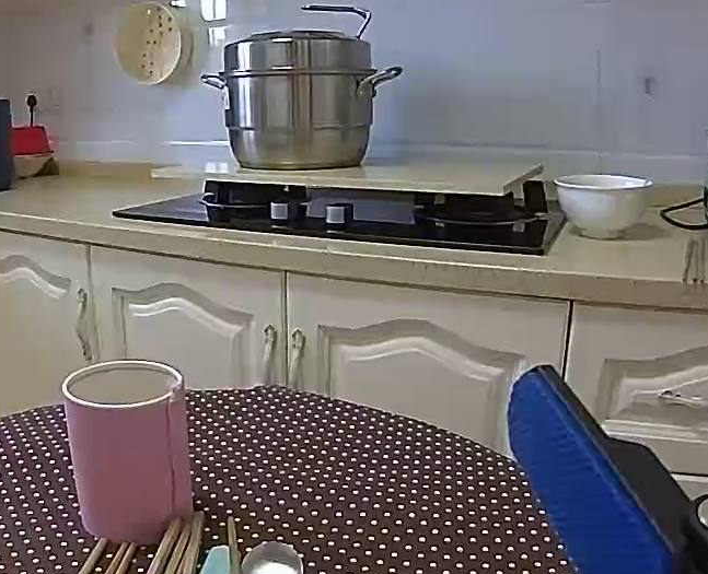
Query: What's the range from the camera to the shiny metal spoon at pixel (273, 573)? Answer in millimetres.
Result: 393 millimetres
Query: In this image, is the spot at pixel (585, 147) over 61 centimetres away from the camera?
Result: yes
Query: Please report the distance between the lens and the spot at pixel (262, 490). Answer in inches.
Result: 19.5 inches
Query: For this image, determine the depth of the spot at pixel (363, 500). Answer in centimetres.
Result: 48.9 centimetres
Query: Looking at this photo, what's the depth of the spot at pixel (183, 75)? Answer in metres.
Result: 1.647 metres
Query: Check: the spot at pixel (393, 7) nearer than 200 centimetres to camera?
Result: yes
